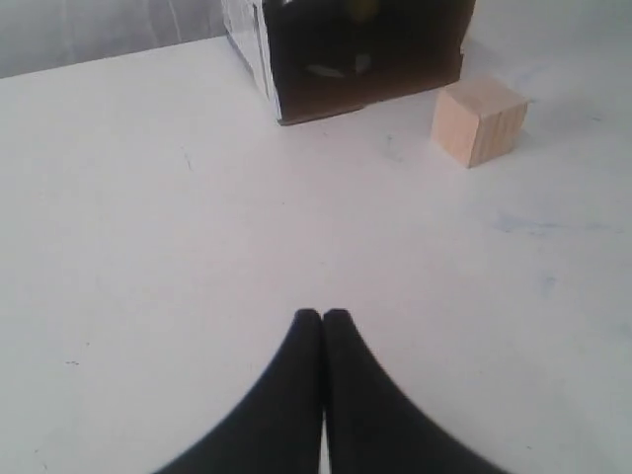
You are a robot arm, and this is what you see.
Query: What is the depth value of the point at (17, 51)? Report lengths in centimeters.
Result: 67.1 cm
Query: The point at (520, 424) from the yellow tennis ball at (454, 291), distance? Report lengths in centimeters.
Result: Yellow tennis ball not found
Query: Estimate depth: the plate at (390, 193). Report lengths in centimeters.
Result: Not in the image
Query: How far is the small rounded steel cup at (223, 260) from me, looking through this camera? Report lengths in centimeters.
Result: Not in this picture
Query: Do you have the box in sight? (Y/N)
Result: Y
